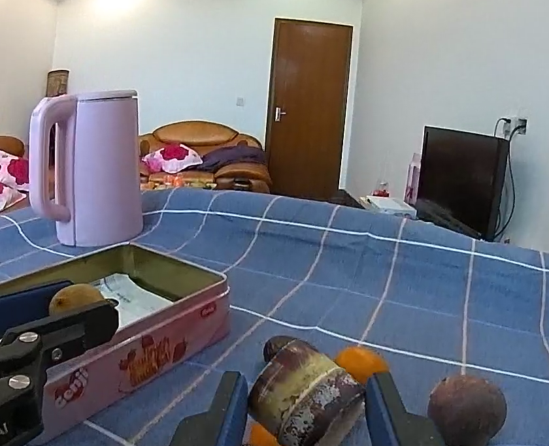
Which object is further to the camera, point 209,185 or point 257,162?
point 257,162

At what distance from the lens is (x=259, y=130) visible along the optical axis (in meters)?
4.38

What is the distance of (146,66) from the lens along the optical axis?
410.1 cm

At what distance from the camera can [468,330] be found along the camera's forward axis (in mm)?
340

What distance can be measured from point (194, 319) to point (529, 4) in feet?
6.28

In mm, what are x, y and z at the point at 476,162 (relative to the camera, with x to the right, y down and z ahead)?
(878, -291, 1599)

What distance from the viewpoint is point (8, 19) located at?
9.768ft

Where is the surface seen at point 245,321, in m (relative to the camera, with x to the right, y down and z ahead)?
(-0.026, 0.086, 0.343)

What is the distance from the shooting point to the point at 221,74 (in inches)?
165.41

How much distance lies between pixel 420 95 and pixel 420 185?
2.721 ft

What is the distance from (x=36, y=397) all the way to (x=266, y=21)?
4.63 meters

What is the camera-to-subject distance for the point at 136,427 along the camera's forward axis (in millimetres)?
208

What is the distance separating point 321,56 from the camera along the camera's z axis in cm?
424.6

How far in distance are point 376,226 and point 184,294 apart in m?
0.24

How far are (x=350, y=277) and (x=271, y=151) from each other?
411.5cm

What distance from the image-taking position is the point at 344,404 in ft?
0.35

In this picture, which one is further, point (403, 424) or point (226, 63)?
point (226, 63)

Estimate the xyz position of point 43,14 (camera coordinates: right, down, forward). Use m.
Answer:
(-2.642, -2.471, 3.591)

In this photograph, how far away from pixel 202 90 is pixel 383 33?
198.8 cm

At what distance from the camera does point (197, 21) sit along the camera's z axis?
13.258 feet

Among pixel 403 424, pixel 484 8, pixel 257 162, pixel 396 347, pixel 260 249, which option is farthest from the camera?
pixel 257 162

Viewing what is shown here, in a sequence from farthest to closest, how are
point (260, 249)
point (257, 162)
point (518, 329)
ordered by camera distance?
point (257, 162)
point (260, 249)
point (518, 329)

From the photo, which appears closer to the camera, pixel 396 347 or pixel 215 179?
pixel 396 347
